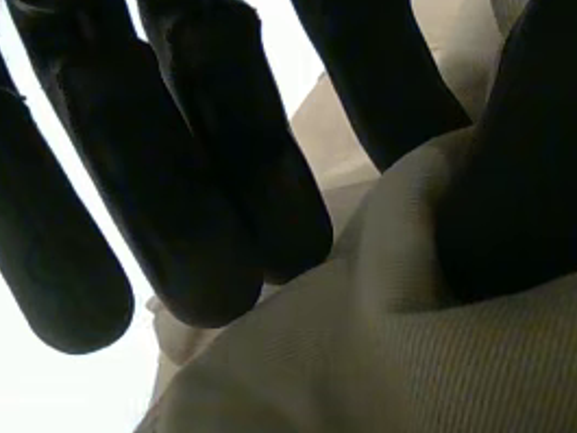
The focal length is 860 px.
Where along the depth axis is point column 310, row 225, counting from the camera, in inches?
About 5.4 in.
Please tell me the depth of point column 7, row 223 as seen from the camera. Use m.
0.122 m from the camera.
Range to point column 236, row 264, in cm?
Point column 236, row 264 sits about 12.8 cm away.
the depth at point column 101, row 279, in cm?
The depth is 12.4 cm.
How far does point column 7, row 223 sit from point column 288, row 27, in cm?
Close to 26.6 cm.
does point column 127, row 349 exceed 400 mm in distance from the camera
no
